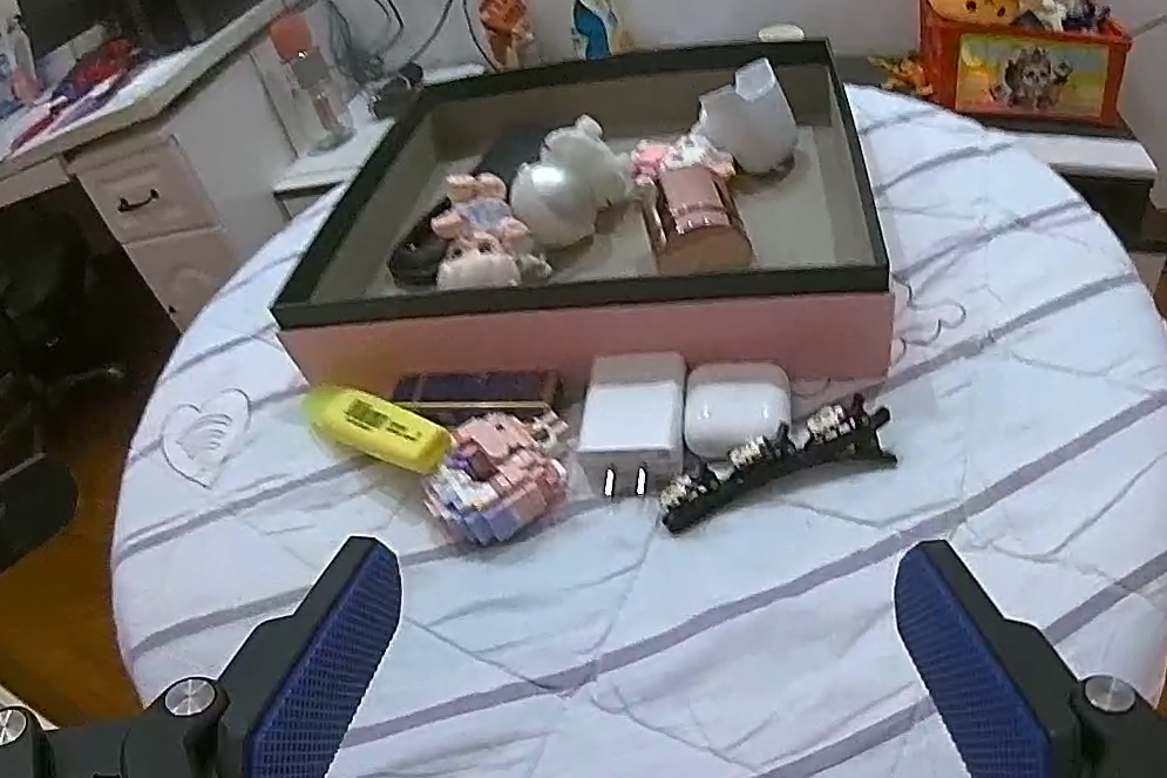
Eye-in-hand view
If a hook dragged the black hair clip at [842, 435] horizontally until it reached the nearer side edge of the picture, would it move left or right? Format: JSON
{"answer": "right"}
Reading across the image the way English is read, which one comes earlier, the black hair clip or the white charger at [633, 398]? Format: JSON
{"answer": "the white charger"}
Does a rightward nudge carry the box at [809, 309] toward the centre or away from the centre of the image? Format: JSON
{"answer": "away from the centre"}
